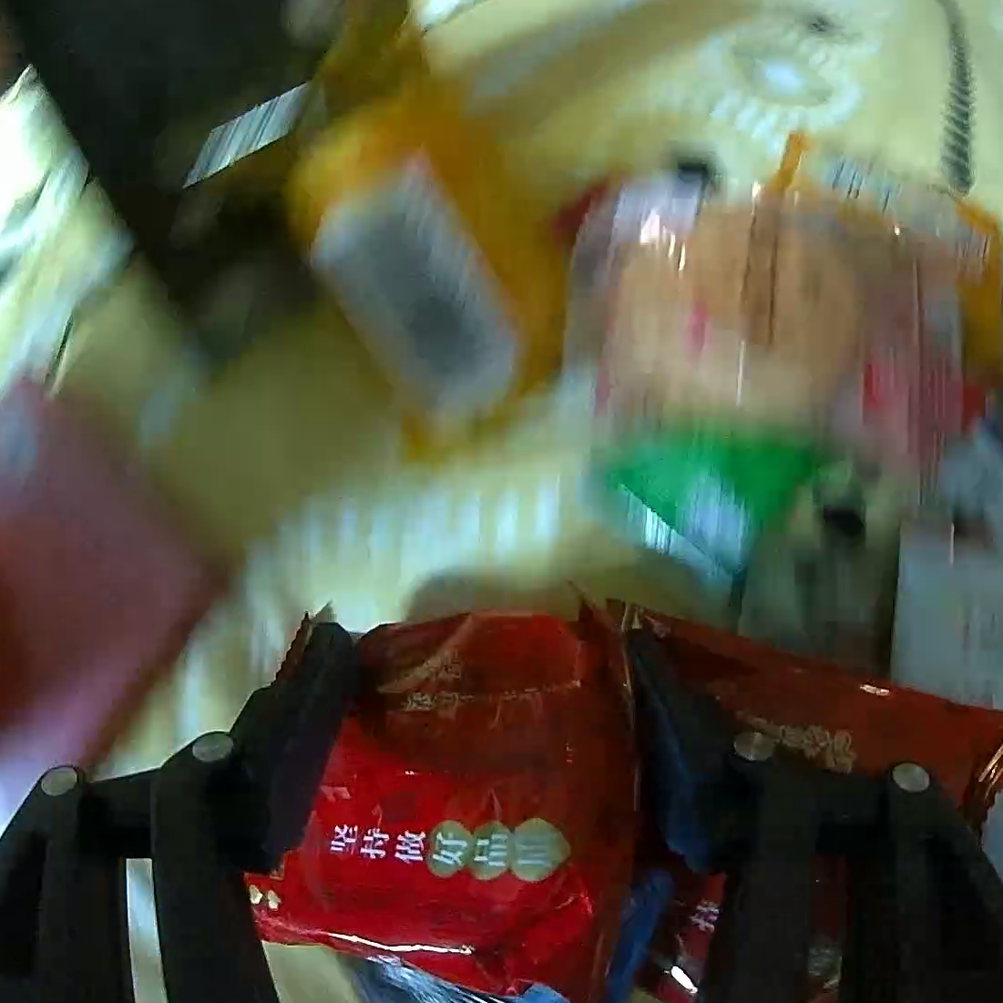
Operator: What's the actual width across the white barcode label at (394, 251)?
Robot: 1.1 in
Operator: I want to know how far the white barcode label at (394, 251) is from the red snack packet at (470, 832).
Robot: 3.9 in
